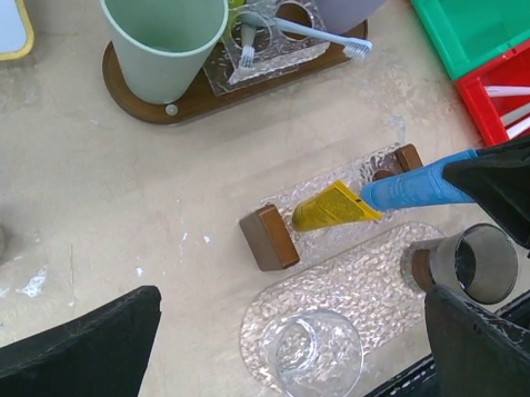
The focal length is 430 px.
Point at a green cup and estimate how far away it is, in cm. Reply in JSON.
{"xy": [162, 0], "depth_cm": 35.5}
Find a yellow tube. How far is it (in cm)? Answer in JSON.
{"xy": [336, 206], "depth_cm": 35.4}
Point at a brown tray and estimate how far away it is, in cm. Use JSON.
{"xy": [197, 101], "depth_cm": 43.1}
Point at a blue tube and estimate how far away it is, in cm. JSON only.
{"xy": [422, 187], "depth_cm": 33.9}
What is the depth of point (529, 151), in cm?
24.7
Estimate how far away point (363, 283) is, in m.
0.507
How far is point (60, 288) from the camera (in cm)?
38.8
